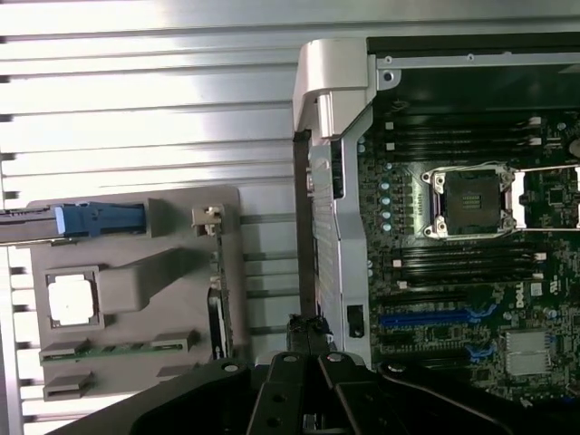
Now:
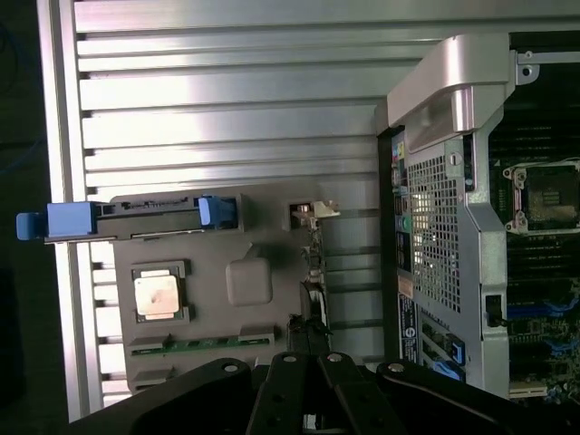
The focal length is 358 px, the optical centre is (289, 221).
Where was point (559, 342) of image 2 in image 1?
[479, 348]
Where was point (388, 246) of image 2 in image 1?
[305, 252]
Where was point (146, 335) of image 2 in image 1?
[62, 340]
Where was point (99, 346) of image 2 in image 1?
[17, 351]
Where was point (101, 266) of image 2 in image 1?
[20, 271]
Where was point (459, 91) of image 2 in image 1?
[322, 97]
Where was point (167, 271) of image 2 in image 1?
[81, 276]
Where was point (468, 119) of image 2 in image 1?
[329, 125]
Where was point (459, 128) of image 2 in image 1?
[324, 134]
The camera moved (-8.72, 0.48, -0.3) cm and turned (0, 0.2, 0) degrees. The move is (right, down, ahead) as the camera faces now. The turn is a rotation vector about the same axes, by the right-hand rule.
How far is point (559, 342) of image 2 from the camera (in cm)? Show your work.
Same point in image 1: (479, 348)
Lens distortion: small
Corrected for the turn = (479, 348) rotated by (0, -0.2, 0) degrees = (477, 348)
Disparity in x = 477 - 559 = -82 px
Pixels from centre = 477 - 289 = 188 px
Depth = (focal length · move right - pixels from centre · move ahead) / disparity = (358 · (-8.72) - 188 · (-0.3)) / (-82) = (-3121.76 - (-56.4)) / (-82) = -3065.36 / (-82) = 37.4 cm
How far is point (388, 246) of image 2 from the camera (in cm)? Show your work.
Same point in image 1: (305, 252)
Lens distortion: small
Corrected for the turn = (305, 252) rotated by (0, -0.2, 0) degrees = (304, 252)
Disparity in x = 304 - 388 = -84 px
Pixels from centre = 304 - 289 = 15 px
Depth = (focal length · move right - pixels from centre · move ahead) / disparity = (358 · (-8.72) - 15 · (-0.3)) / (-84) = (-3121.76 - (-4.5)) / (-84) = -3117.26 / (-84) = 37.1 cm
